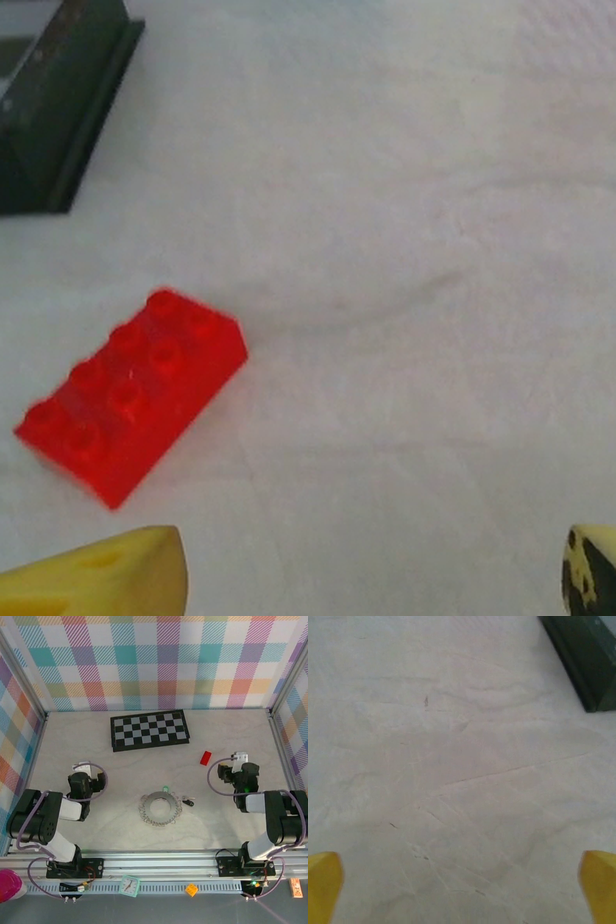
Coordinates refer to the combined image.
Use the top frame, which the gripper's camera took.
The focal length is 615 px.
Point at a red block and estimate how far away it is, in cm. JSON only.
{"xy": [133, 392], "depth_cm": 17.1}
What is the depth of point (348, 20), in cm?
36.2
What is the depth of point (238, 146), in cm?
28.6
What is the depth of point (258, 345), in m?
0.209
